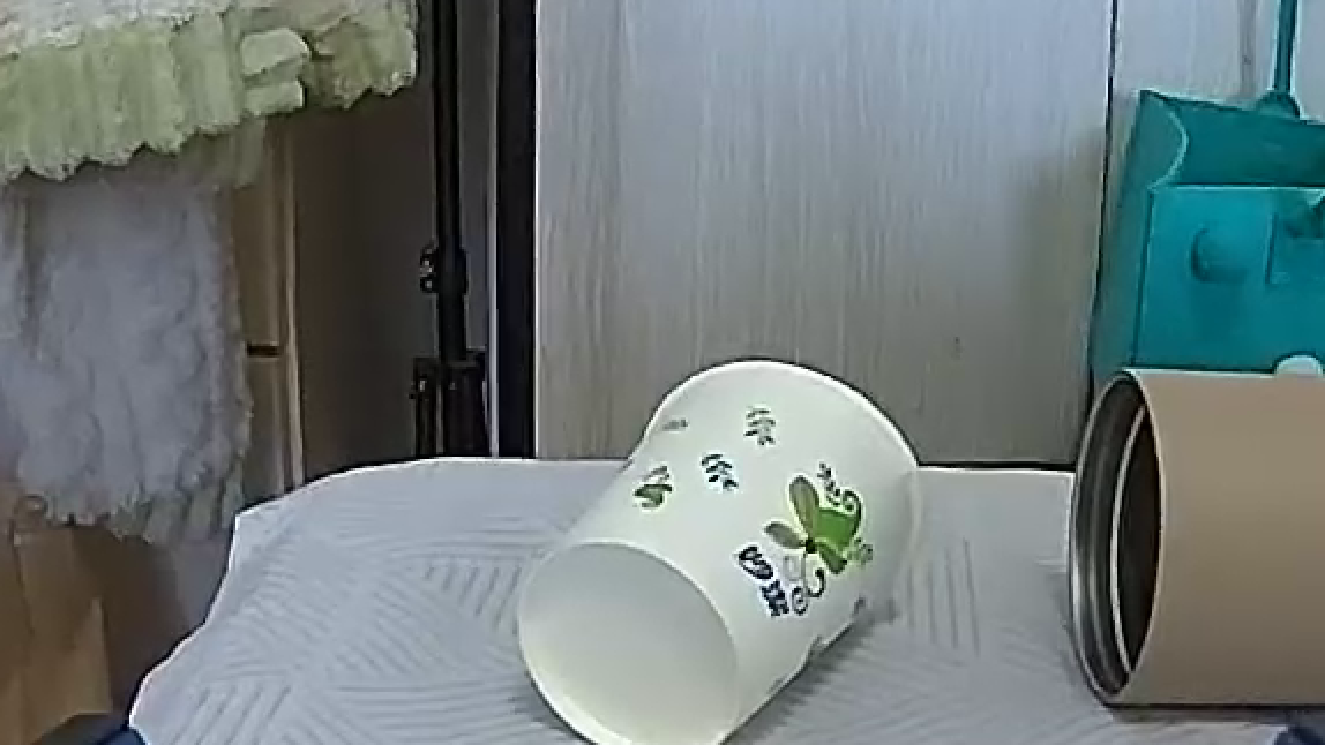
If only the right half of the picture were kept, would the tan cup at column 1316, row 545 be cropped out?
No.
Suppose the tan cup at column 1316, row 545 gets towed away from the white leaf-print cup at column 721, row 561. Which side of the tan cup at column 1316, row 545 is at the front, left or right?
Right.
